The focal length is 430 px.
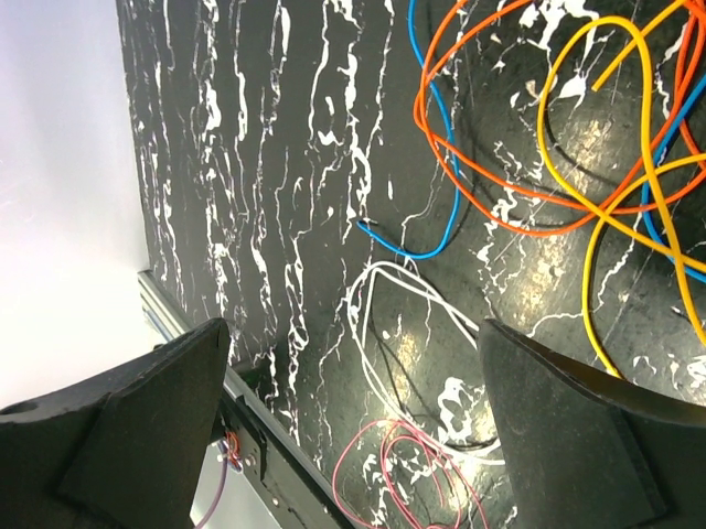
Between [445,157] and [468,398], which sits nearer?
[445,157]

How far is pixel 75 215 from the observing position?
620mm

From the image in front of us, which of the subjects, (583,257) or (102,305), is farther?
(102,305)

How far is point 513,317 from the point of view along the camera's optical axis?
0.21m

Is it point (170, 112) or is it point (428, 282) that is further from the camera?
point (170, 112)

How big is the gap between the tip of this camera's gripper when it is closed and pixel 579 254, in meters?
0.10

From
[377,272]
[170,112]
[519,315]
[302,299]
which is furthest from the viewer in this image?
[170,112]

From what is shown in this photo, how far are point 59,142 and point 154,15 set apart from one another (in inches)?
10.16

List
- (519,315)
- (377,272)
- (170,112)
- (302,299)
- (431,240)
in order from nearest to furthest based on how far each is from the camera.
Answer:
1. (519,315)
2. (431,240)
3. (377,272)
4. (302,299)
5. (170,112)

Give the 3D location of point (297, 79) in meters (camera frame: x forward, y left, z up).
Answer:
(0.283, 0.040, 0.125)

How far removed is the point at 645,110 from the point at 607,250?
66mm

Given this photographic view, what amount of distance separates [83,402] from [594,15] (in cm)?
19.1

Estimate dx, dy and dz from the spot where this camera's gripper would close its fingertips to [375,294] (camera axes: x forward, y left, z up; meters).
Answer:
(0.131, -0.014, 0.003)

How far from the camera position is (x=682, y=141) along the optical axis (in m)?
0.14

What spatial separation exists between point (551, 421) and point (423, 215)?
15.4cm

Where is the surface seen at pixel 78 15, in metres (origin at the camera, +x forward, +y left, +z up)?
(0.521, 0.340, 0.309)

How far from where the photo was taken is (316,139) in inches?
11.24

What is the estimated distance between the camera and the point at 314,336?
1.150 feet

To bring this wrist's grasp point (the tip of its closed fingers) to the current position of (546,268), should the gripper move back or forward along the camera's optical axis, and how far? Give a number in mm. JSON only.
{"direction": "forward", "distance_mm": 40}

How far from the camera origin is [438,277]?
0.779 ft

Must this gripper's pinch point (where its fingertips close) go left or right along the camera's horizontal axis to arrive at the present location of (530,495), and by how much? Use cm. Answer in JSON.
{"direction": "right", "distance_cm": 4.4}

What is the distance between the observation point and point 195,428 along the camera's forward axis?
11.6 cm

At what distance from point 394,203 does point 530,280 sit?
3.46 inches

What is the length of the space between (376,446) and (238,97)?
293 millimetres

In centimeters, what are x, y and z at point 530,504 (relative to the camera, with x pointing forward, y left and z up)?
(10.5, -4.2, -5.8)

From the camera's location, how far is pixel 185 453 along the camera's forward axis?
0.362 feet

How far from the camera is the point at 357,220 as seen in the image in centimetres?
27.5
